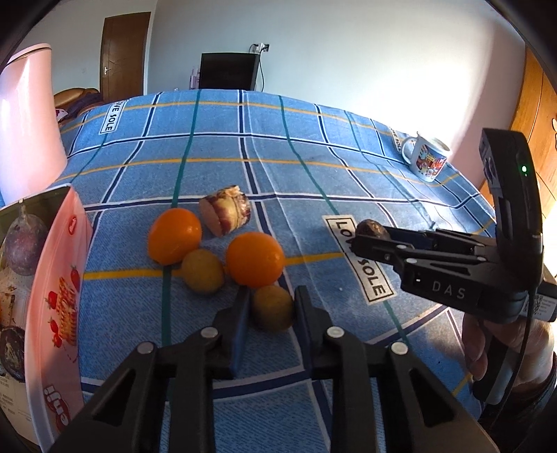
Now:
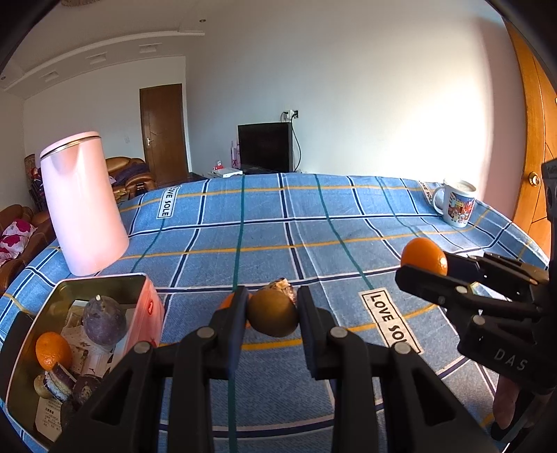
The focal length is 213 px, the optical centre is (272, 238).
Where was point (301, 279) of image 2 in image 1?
[255, 193]
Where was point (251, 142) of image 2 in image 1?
[213, 72]
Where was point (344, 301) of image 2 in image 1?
[306, 223]
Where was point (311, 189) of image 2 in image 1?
[273, 108]
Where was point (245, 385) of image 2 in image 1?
[183, 324]
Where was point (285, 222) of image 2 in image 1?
[241, 137]
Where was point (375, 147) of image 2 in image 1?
[344, 92]
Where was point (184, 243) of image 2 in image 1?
[125, 155]
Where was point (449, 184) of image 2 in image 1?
[422, 137]
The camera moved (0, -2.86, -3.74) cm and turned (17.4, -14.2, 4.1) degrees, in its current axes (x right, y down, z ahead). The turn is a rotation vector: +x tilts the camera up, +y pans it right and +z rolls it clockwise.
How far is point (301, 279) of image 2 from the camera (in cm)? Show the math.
Same point in image 1: (255, 193)
Lens distortion: small
With the camera's turn undone = (255, 193) rotated by (-17.4, 14.2, -4.1) degrees = (308, 258)
Shift in y = 258 − 279 = -21 px
Pixels from centre = 258 − 238 = 20 px
Depth = (focal length × move down − pixels from centre × move ahead) ÷ shift = (213 × (-2.86) − 20 × (-3.74)) ÷ (-21) = (-609.18 − (-74.8)) ÷ (-21) = -534.38 ÷ (-21) = 25.4 cm
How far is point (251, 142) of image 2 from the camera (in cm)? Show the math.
Same point in image 1: (213, 72)
Lens distortion: too large to triangulate
Depth ≈ 187.6 cm
